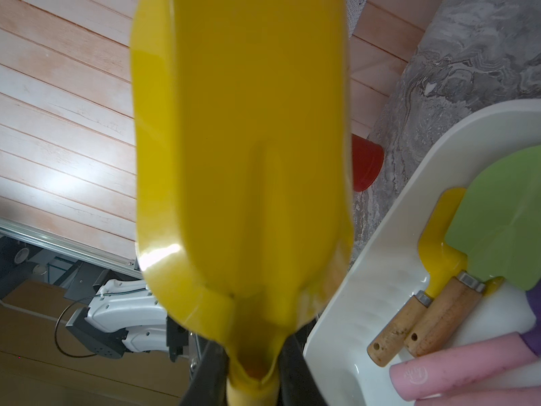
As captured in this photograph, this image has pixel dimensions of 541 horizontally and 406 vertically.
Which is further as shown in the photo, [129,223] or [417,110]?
[129,223]

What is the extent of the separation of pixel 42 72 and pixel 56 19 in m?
0.116

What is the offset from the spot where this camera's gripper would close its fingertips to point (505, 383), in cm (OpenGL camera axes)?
(16.5, -6.4, -7.2)

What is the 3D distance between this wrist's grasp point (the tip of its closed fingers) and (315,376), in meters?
0.268

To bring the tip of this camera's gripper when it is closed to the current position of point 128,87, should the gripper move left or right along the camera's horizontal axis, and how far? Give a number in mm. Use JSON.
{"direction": "left", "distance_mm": 322}

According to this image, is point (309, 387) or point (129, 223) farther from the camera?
point (129, 223)

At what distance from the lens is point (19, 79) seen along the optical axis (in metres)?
0.485

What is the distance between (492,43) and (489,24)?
0.031 meters

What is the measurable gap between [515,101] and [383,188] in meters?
0.217

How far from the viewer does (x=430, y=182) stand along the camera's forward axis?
0.226m

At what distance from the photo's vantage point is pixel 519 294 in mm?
190

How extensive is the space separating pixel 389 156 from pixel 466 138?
0.632 ft

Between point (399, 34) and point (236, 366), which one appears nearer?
point (236, 366)

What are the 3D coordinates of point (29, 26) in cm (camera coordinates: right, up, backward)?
(-52.0, 35.7, -44.7)

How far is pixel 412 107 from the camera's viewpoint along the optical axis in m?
0.379

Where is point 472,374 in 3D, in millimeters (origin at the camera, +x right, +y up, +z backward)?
(147, -117, -178)

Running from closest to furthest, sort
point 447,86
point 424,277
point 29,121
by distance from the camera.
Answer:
point 424,277, point 447,86, point 29,121

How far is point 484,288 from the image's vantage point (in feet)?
0.655

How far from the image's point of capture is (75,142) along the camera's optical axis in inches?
21.42

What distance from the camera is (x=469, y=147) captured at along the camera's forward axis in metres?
0.209

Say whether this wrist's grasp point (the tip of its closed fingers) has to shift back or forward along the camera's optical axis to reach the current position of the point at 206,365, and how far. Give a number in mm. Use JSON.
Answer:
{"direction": "back", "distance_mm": 28}

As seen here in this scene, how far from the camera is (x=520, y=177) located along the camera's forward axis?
0.182 meters

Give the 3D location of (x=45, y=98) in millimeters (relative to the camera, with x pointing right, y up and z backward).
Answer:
(-541, 235, -503)

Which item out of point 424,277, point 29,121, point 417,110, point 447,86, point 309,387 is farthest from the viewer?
point 29,121

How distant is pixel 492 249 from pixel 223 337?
0.230m

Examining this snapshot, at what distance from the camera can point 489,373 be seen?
0.570ft

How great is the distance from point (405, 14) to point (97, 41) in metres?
0.638
